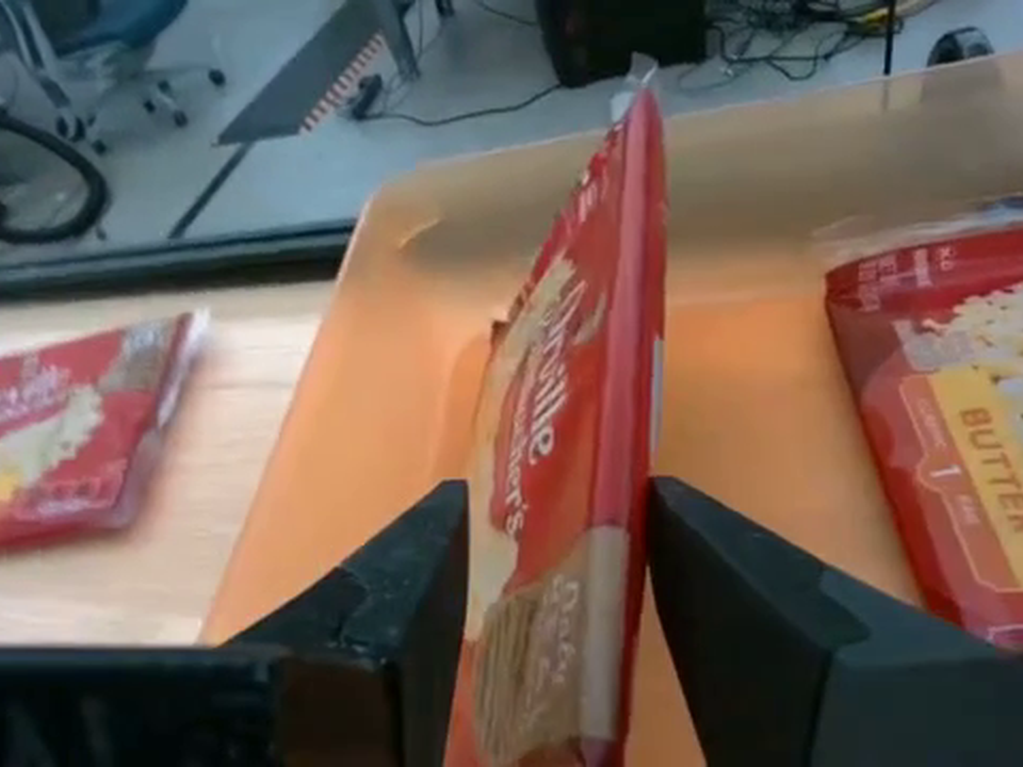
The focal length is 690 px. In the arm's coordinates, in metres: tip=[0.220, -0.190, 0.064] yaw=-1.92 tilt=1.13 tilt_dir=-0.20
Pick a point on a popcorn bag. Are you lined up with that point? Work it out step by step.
Popcorn bag: pixel (580, 427)
Spot straight below the gripper: (552, 504)
Gap right in the image ≈ 0.007 m
Gap up in the image ≈ 0.011 m
Image right, in the arm's axes = (cos(yaw), sin(yaw)) = (cos(-1.92), sin(-1.92)) = (-0.342, -0.940)
Image up, in the arm's axes = (-sin(yaw), cos(yaw)) = (0.940, -0.342)
Move = gap right × image right + gap up × image up = 0.007 × (-0.342, -0.940) + 0.011 × (0.940, -0.342) = (0.008, -0.010) m
New position = tip + move = (0.220, -0.190) + (0.008, -0.010) = (0.228, -0.200) m
Length of the move = √(0.008² + (-0.010)²) = 0.013 m
Lined up (within 0.02 m)? 0.013 < 0.02, so yes
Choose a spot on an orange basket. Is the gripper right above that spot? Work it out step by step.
Orange basket: pixel (772, 365)
Spot straight below the gripper: (552, 504)
Gap right in the image ≈ 0.056 m
Gap up in the image ≈ 0.088 m
Image right, in the arm's axes = (cos(yaw), sin(yaw)) = (cos(-1.92), sin(-1.92)) = (-0.342, -0.940)
Image up, in the arm's axes = (-sin(yaw), cos(yaw)) = (0.940, -0.342)
Move = gap right × image right + gap up × image up = 0.056 × (-0.342, -0.940) + 0.088 × (0.940, -0.342) = (0.064, -0.083) m
New position = tip + move = (0.220, -0.190) + (0.064, -0.083) = (0.284, -0.273) m
Length of the move = √(0.064² + (-0.083)²) = 0.105 m
Lined up (within 0.02 m)? 0.105 ≥ 0.02, so no
